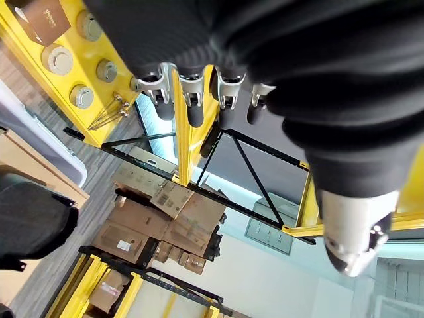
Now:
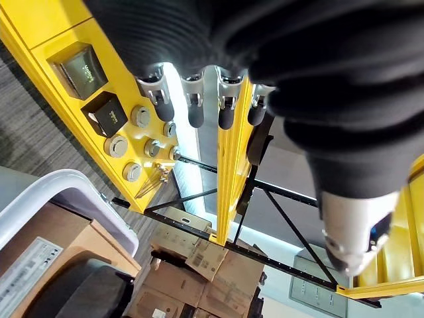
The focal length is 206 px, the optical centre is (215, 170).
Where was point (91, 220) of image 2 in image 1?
[5, 130]
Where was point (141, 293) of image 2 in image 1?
[105, 226]
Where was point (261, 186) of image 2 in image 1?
[229, 133]
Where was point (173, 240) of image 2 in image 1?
[138, 180]
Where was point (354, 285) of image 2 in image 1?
[297, 226]
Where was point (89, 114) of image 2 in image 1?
[15, 9]
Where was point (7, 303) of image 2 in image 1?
out of view
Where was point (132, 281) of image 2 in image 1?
[72, 205]
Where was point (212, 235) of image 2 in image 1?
[175, 176]
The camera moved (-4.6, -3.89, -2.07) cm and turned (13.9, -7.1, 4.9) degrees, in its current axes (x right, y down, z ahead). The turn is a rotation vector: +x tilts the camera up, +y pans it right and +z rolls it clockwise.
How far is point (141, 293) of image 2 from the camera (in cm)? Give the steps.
Same point in image 1: (105, 226)
Lens distortion: small
With the camera's turn undone = (105, 226) rotated by (-13.9, 7.1, -4.9) degrees = (134, 288)
Disparity in x = 134 - 141 = -7 px, too small to triangulate
Depth by eye ≈ 181.3 cm
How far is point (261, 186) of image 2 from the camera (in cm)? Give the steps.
Same point in image 1: (229, 133)
Lens distortion: small
With the camera's turn undone = (229, 133) rotated by (-13.9, 7.1, -4.9) degrees = (254, 181)
Disparity in x = 254 - 261 = -7 px, too small to triangulate
Depth by eye ≈ 127.5 cm
